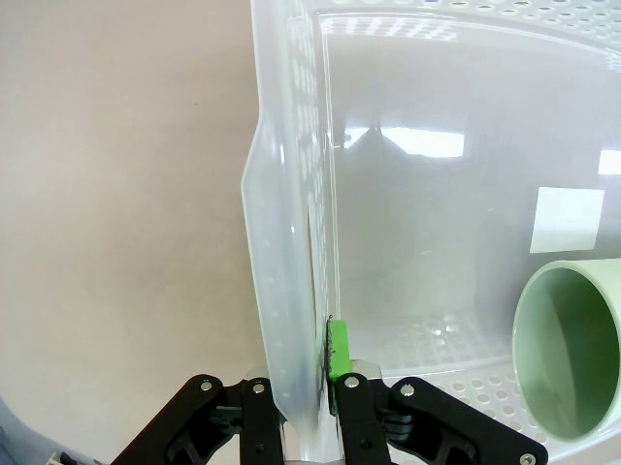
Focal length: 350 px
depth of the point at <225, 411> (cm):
9
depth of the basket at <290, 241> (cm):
8
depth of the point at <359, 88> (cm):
15
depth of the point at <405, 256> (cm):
18
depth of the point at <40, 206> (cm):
19
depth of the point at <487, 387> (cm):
19
